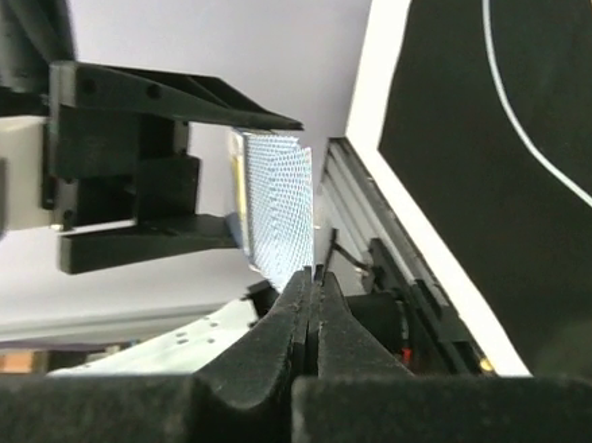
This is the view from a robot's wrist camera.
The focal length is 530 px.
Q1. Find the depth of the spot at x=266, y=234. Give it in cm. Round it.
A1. 24

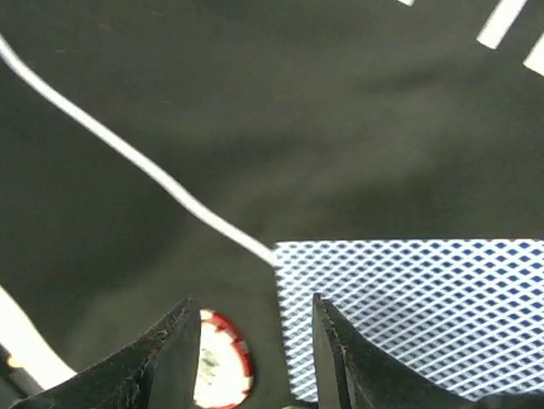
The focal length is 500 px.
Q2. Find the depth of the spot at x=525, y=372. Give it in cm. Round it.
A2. 15

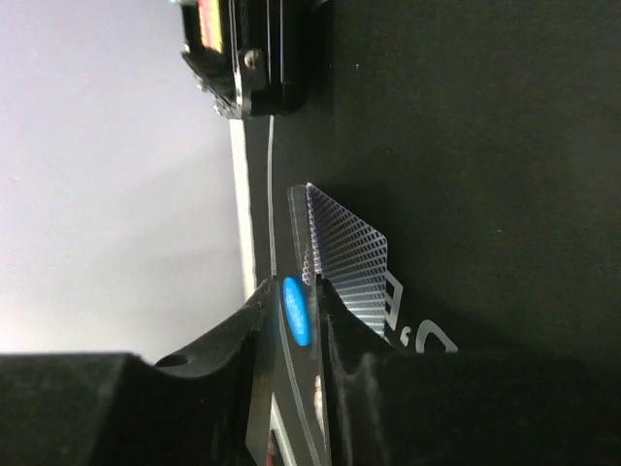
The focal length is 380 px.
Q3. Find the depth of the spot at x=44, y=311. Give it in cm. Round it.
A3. 54

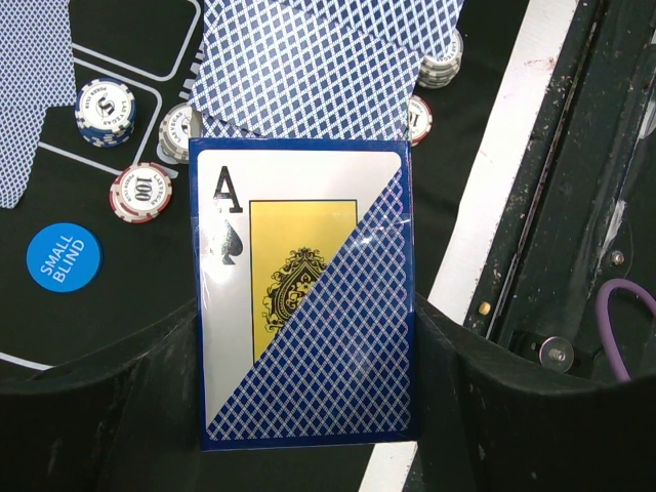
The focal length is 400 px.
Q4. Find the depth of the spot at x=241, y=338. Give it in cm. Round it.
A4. 11

